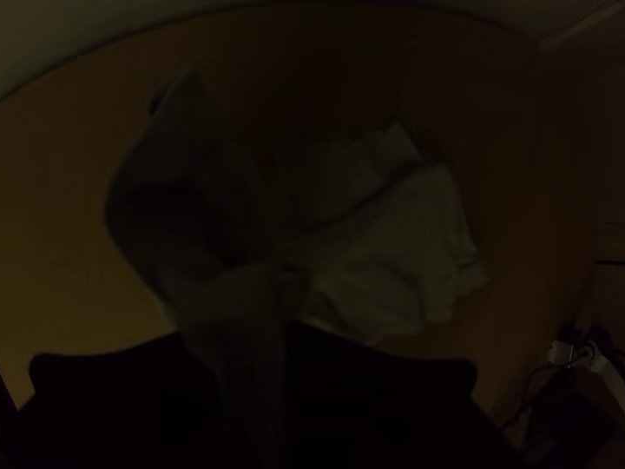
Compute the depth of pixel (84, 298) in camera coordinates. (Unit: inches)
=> ~9.6in
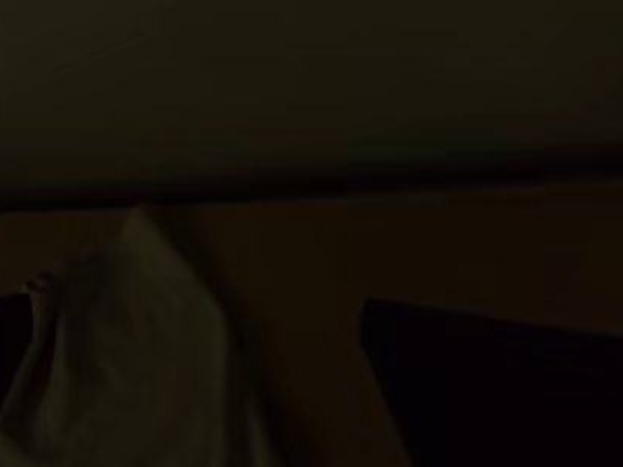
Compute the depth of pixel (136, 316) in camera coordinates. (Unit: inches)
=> ~11.8in
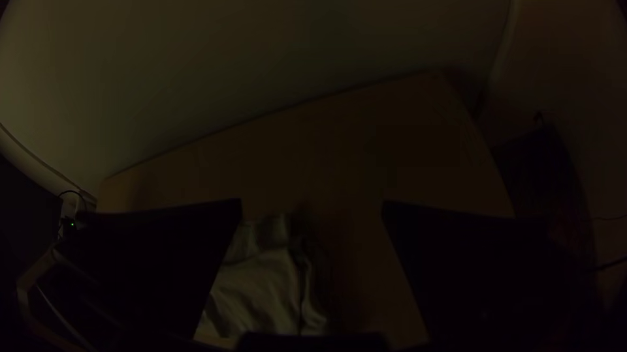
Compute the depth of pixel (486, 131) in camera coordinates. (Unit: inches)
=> ~30.0in
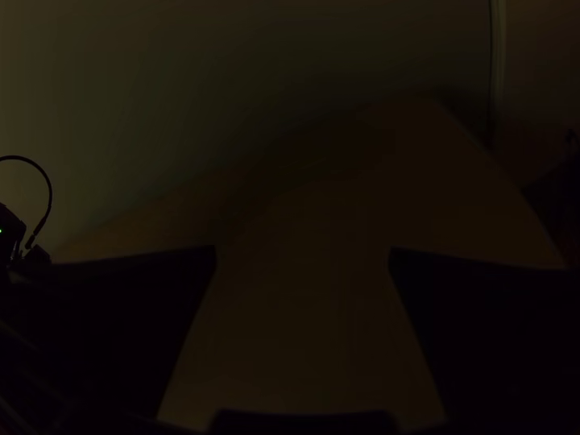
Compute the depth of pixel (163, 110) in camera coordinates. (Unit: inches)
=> ~17.8in
